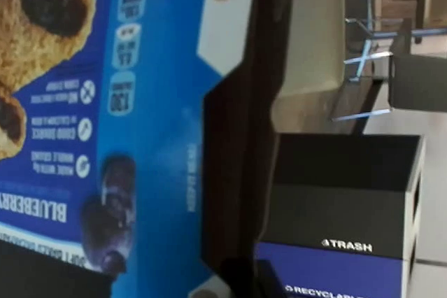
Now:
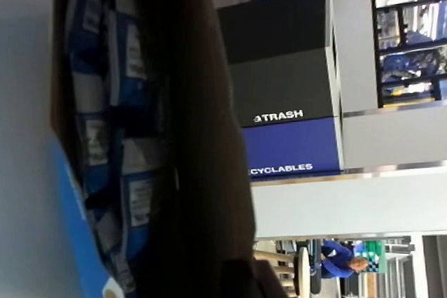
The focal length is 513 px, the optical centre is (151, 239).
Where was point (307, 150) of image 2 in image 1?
[369, 285]
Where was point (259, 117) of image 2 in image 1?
[327, 242]
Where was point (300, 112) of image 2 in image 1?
[369, 246]
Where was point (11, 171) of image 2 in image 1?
hidden
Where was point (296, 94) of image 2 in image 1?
[369, 229]
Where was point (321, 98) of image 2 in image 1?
[393, 239]
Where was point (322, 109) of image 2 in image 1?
[392, 250]
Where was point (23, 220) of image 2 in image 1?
hidden
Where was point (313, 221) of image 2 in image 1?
out of view
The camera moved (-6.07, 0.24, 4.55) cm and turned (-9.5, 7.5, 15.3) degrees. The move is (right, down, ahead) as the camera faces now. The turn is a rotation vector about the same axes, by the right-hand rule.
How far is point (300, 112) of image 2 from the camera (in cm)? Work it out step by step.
Same point in image 1: (369, 246)
Lens distortion: small
With the camera's turn undone = (369, 246) rotated by (9.5, -7.5, -15.3) degrees = (281, 115)
Shift in x = 281 - 300 = -19 px
Pixels from centre = 281 - 151 = 130 px
Depth = (focal length * move right - pixels from centre * move ahead) / shift = (513 * (-6.07) - 130 * 4.55) / (-19) = (-3113.91 - 591.5) / (-19) = -3705.41 / (-19) = 195.0 cm
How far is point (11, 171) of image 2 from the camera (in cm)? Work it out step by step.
Same point in image 1: hidden, so can't triangulate
Depth: about 23.0 cm
